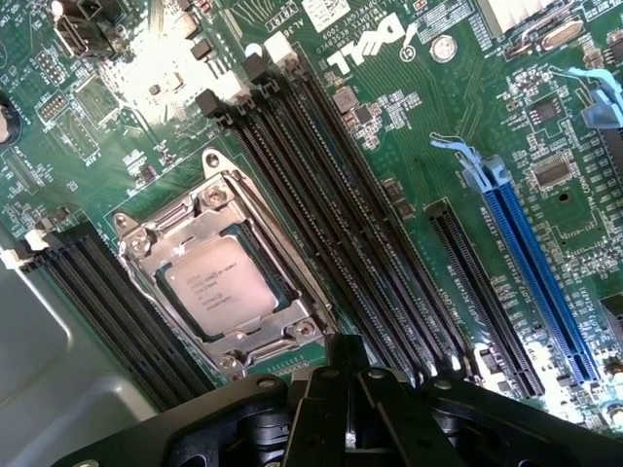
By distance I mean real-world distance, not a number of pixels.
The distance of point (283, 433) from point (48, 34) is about 171 mm.
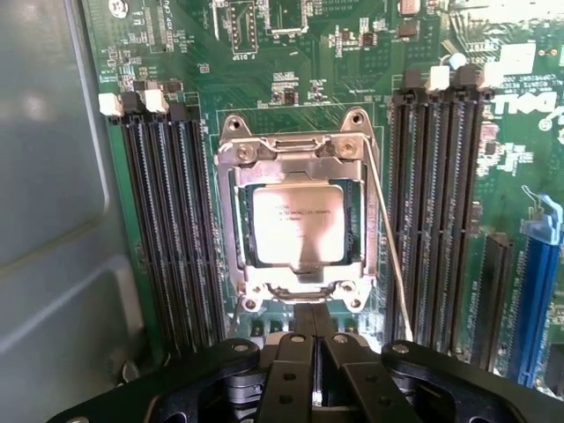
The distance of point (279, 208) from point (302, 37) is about 75 mm.
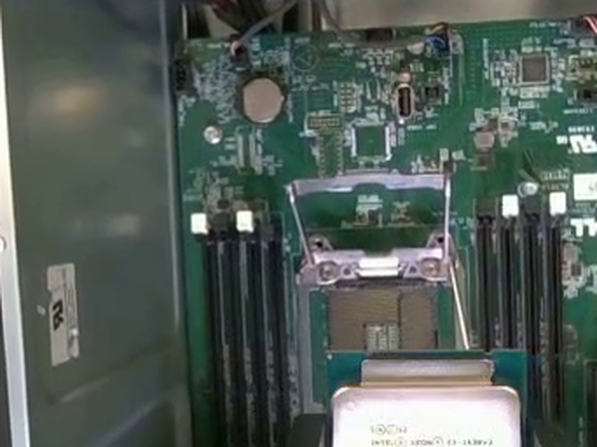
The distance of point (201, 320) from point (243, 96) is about 104 mm.
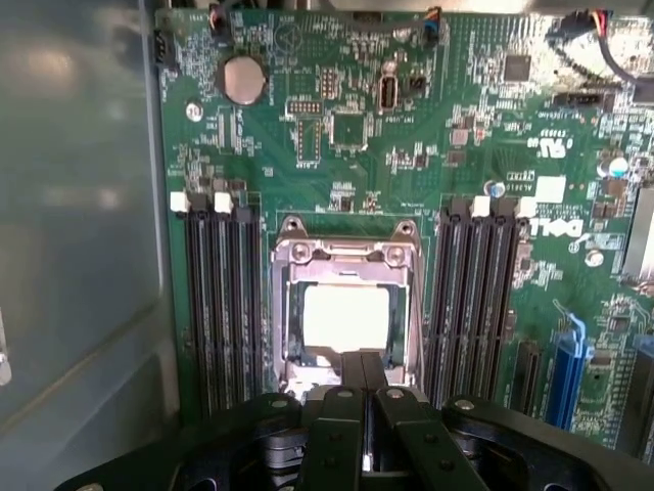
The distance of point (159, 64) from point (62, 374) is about 134 mm.
